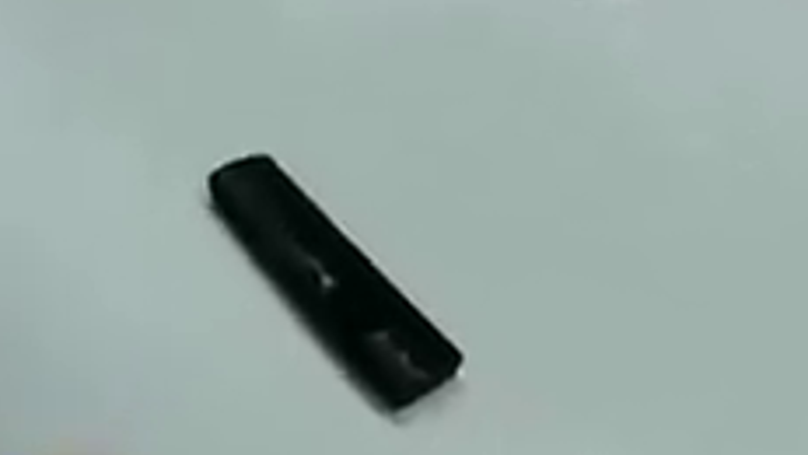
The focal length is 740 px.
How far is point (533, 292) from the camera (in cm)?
34.4
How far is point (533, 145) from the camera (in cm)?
43.9
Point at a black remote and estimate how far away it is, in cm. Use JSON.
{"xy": [355, 309], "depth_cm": 29.8}
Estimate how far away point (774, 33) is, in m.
0.656
